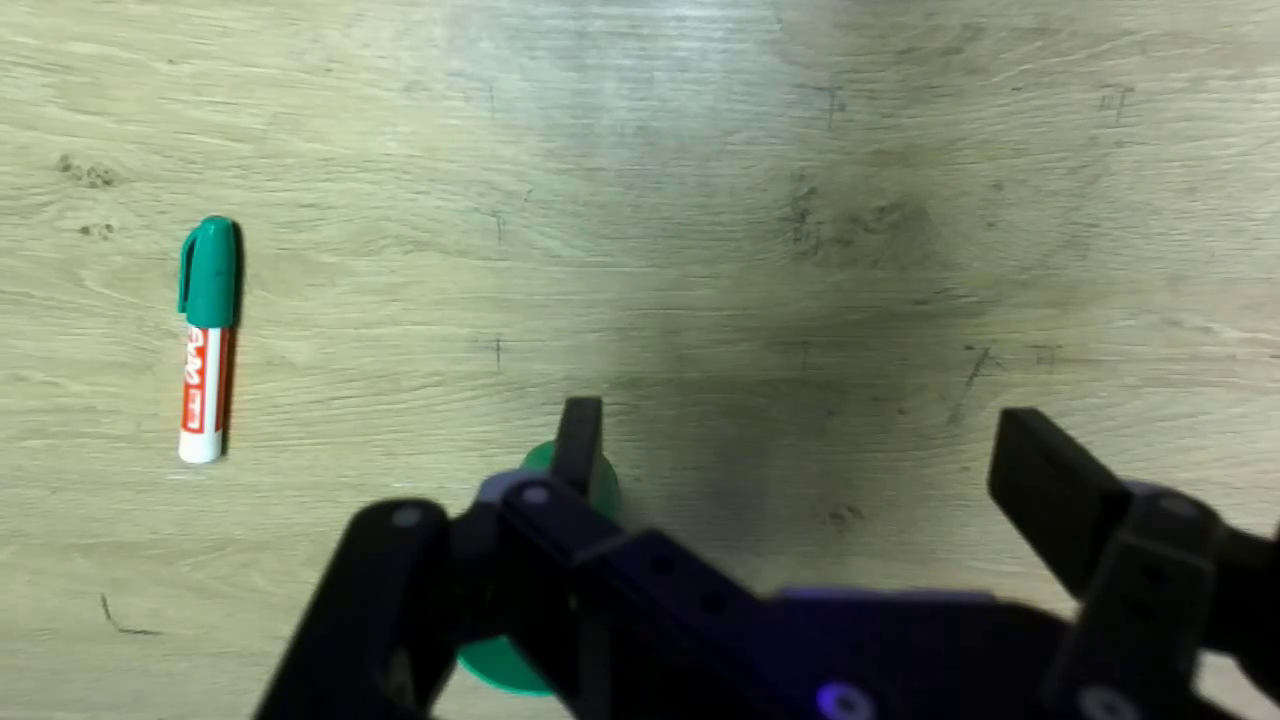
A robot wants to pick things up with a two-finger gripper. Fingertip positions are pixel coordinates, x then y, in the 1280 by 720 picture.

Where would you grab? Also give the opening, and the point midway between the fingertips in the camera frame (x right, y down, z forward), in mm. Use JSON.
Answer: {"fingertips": [[176, 338], [253, 358]], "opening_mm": 38, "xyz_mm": [-213, -6, 362]}

